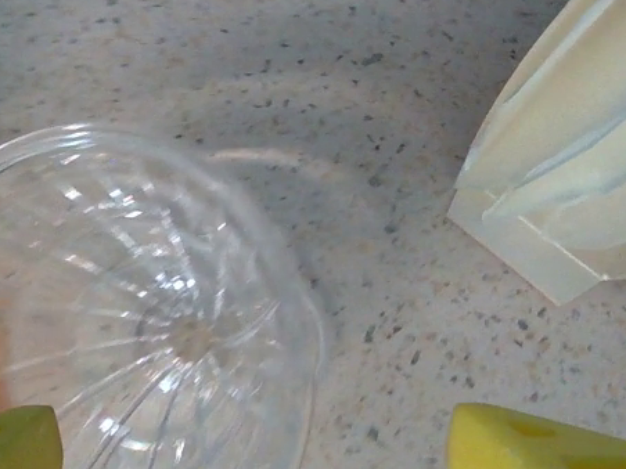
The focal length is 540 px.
Query: Side of the folded coffee filter located at (x=589, y=157) with respect to the end effector: left or right?
Result: right
Query: How far in front of the end effector tip, along its axis, is the folded coffee filter located at (x=589, y=157)?
Result: ~50 millimetres
Query: The folded coffee filter located at (x=589, y=157): how far above or below the gripper axis, as the wrist camera sees it?
Result: 33 millimetres up
